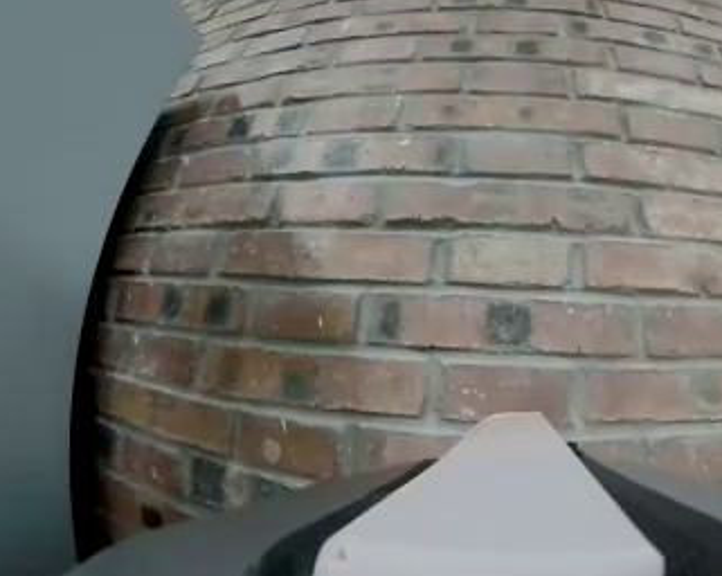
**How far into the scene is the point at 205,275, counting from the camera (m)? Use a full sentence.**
The point at 205,275 is at a depth of 0.392 m.

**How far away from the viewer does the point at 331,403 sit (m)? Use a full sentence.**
The point at 331,403 sits 0.298 m from the camera.

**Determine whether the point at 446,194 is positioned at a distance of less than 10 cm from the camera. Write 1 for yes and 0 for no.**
0

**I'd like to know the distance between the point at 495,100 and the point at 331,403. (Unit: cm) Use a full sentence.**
The actual distance between the point at 495,100 and the point at 331,403 is close to 35.2 cm.

